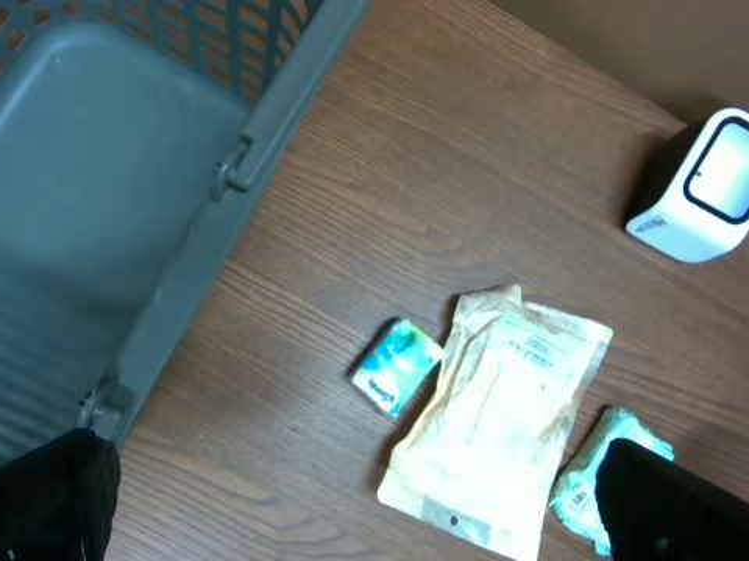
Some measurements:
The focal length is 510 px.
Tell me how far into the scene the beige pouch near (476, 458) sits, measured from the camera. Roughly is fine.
Roughly 44 centimeters
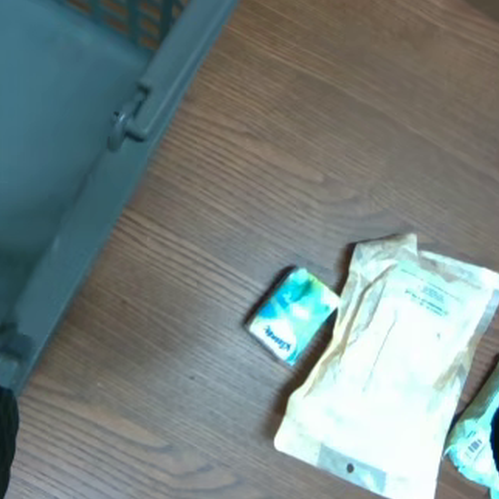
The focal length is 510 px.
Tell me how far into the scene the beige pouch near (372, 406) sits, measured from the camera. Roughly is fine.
Roughly 44 centimeters
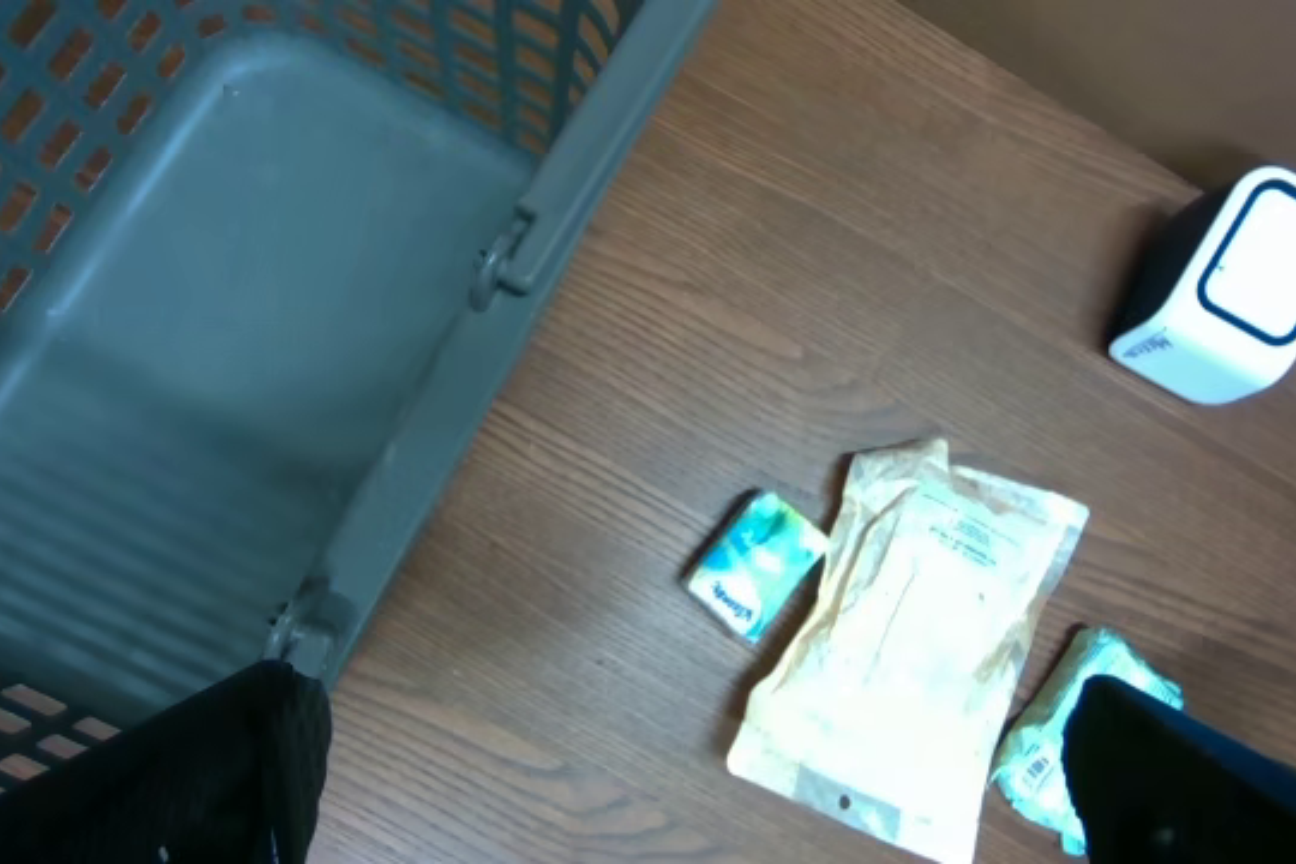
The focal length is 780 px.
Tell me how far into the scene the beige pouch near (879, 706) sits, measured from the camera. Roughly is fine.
Roughly 44 centimeters
